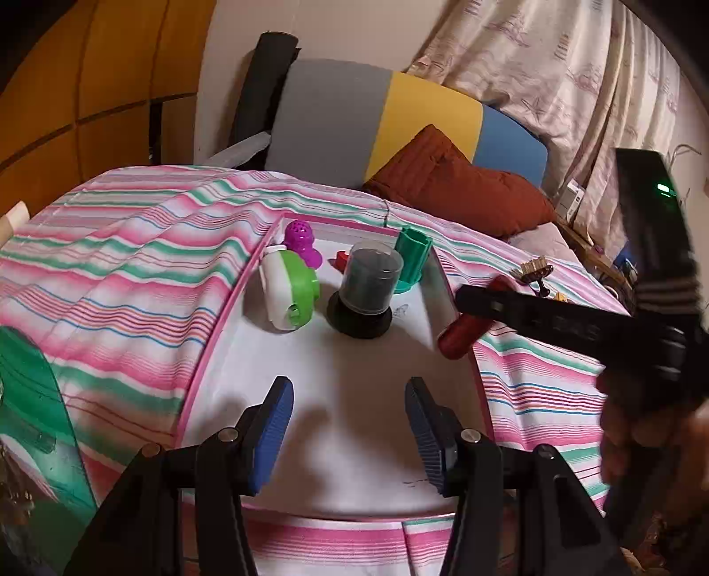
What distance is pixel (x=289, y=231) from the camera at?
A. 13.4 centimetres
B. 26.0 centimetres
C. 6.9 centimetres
B
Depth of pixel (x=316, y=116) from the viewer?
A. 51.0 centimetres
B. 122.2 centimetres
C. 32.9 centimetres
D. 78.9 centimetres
D
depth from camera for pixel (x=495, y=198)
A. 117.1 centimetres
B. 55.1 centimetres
B
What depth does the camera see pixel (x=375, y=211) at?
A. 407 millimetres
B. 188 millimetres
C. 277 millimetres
A
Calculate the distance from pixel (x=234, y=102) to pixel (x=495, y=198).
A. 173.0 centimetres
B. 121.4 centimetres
B
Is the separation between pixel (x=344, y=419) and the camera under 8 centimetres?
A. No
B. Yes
A
